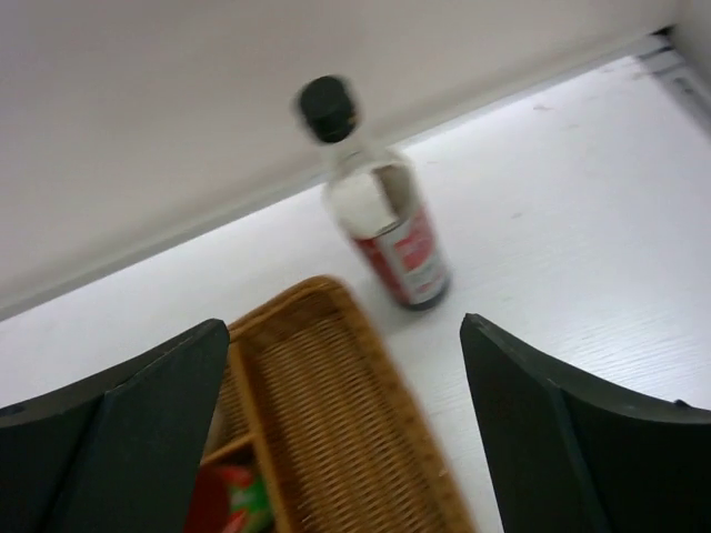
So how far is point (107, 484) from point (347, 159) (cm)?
My estimate is 21.1 centimetres.
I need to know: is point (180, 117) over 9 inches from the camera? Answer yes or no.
yes
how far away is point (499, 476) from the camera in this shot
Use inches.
Estimated at 4.4 inches.
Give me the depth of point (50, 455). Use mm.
Looks like 65 millimetres.
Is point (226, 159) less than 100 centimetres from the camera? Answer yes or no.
yes
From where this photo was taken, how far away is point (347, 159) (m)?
It's roughly 0.258 metres from the lens.
